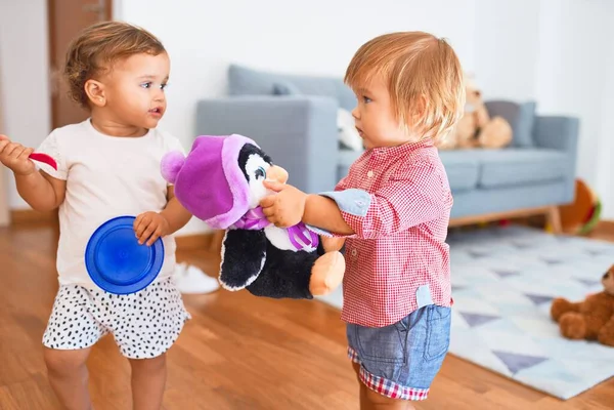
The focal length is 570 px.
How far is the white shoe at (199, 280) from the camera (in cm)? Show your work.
Edge pixels: (175, 279), (217, 279)
True size parallel to the image plane ≈ 15.4 cm
Size in the image = 217 − 175 = 42 px
Distance from the camera = focal length × true size / size in the image = 570 × 15.4 / 42 = 209.0 cm
